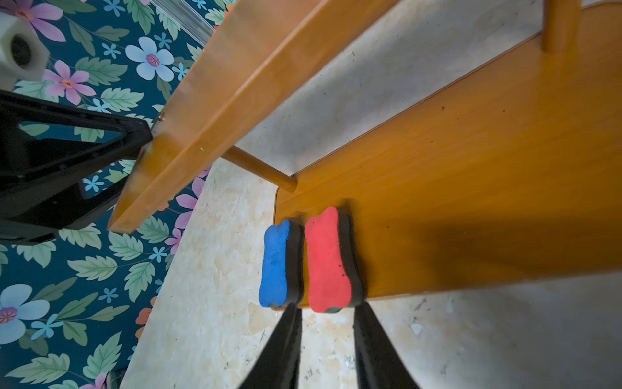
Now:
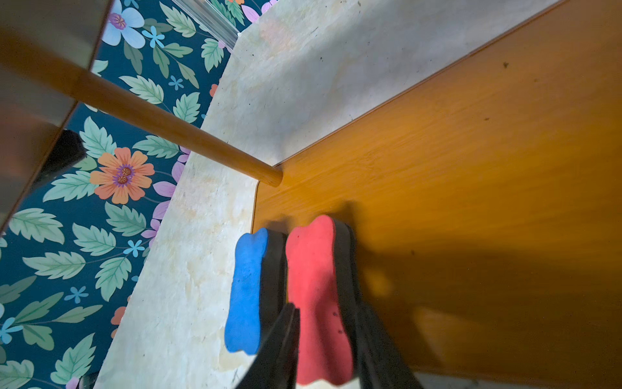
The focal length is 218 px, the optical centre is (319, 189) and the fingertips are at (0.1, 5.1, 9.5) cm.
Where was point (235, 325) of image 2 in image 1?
[267, 288]
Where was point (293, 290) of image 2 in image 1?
[310, 257]
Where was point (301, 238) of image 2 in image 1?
[316, 223]
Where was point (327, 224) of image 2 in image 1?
[333, 212]
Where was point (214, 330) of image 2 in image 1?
[244, 306]
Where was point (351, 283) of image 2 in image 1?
[350, 248]
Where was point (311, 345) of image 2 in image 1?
[323, 286]
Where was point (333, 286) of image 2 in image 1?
[338, 250]
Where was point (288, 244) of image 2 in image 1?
[306, 228]
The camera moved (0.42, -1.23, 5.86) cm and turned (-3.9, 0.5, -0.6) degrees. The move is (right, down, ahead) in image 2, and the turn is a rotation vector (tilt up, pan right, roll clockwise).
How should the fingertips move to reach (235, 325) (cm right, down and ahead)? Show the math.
Match in image 1: (267, 288)
Lens distortion: small
With the camera's turn undone = (267, 288) rotated by (3.9, -0.5, 0.6) degrees = (266, 270)
Parallax in y = 270 - 325 = -55 px
Pixels from centre = 270 - 189 = 81 px
Depth = (focal length · move down - pixels from centre · move ahead) / parallax = (218 · (-1.23) - 81 · 5.86) / (-55) = (-268.14 - 474.66) / (-55) = -742.8 / (-55) = 13.5 cm
Right of the camera ≈ -5.3 cm
Down from the camera ≈ 7.9 cm
Offset = (right, down, depth) - fingertips = (-5.3, 7.9, 13.5) - (0.1, 5.1, 9.5) = (-5.4, 2.8, 4.0) cm
Between the fingers? no
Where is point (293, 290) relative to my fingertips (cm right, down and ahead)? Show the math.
Match in image 1: (310, 257)
Lens distortion: small
With the camera's turn undone = (310, 257) rotated by (3.9, -0.5, 0.6) degrees = (308, 241)
Parallax in y = 241 - 290 = -49 px
Pixels from centre = 241 - 189 = 52 px
Depth = (focal length · move down - pixels from centre · move ahead) / parallax = (218 · (-1.23) - 52 · 5.86) / (-49) = (-268.14 - 304.72) / (-49) = -572.86 / (-49) = 11.7 cm
Right of the camera ≈ -1.5 cm
Down from the camera ≈ 5.1 cm
Offset = (right, down, depth) - fingertips = (-1.5, 5.1, 11.7) - (0.1, 5.1, 9.5) = (-1.6, 0.0, 2.2) cm
Between the fingers? no
